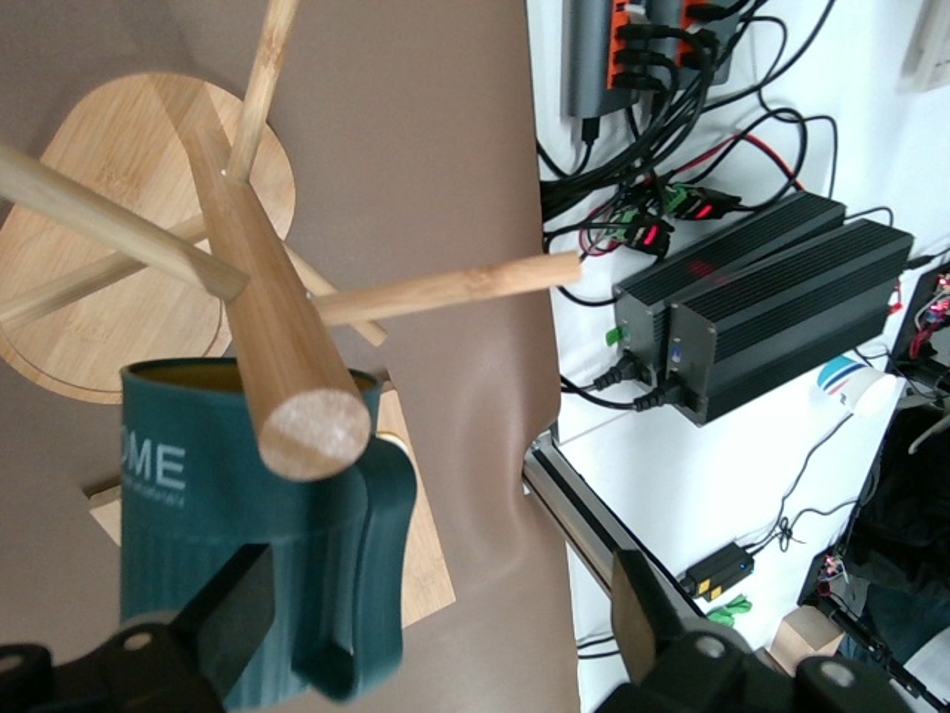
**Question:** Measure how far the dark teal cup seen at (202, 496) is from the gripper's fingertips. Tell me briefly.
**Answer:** Measured from the fingertips, the dark teal cup seen at (202, 496) is 6.9 centimeters away.

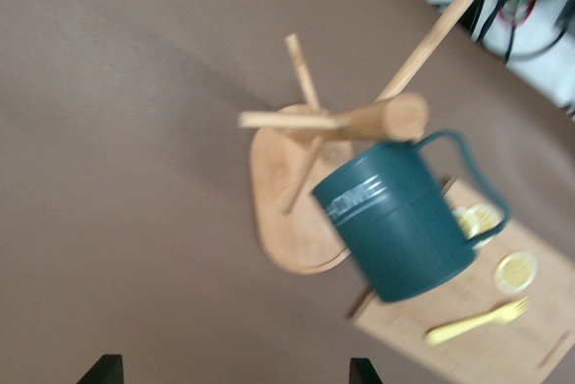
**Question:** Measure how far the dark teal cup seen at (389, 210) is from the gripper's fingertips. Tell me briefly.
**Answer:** Measured from the fingertips, the dark teal cup seen at (389, 210) is 13.5 centimeters away.

